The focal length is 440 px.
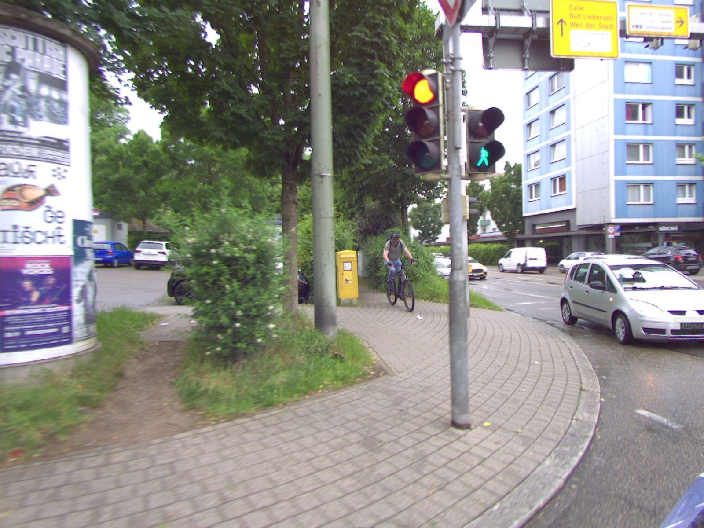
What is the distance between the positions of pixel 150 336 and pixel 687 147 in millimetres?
37450

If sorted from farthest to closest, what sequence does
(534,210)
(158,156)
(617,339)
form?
(534,210), (158,156), (617,339)

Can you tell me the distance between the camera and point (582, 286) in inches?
382

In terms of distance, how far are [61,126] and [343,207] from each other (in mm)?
13191

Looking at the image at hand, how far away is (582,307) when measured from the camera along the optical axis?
32.1ft

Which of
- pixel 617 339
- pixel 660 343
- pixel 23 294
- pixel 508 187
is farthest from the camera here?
pixel 508 187

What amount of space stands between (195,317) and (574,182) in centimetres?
3532

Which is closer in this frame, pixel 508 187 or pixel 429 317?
pixel 429 317

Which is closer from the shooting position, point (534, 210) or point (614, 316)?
point (614, 316)

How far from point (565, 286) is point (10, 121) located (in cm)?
1084

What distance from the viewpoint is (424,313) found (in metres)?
10.1

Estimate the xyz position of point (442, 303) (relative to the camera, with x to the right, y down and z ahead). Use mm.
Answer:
(2566, 1083, 12325)

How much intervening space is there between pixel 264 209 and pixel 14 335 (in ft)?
8.35

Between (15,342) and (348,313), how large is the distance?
254 inches

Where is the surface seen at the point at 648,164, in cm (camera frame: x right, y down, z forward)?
(2079, -670, 3000)

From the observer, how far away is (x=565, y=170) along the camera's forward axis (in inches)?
1359

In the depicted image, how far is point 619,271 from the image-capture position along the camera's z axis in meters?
10.2

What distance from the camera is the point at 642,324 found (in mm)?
7591

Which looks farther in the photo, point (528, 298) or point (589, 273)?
point (528, 298)

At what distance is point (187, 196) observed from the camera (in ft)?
89.7

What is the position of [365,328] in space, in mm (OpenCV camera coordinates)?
(253, 1118, 7925)

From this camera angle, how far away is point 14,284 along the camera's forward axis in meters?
4.08

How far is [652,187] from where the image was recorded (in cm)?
3044
